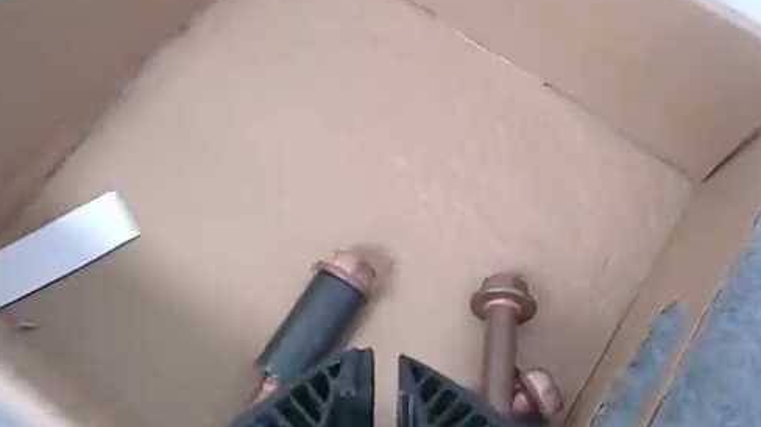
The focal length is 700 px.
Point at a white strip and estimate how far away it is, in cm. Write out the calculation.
Position in the image: (52, 250)
Endpoints: (38, 227), (65, 278)
Apparent size = sqrt((65 - 38)**2 + (278 - 227)**2) = 58 px
True size ~ 1.9 cm
Depth = focal length * true size / apparent size = 700 * 1.9 / 58 = 22.9 cm
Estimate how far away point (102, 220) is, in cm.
22.5
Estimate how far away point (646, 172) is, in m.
0.254
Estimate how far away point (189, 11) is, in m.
0.243
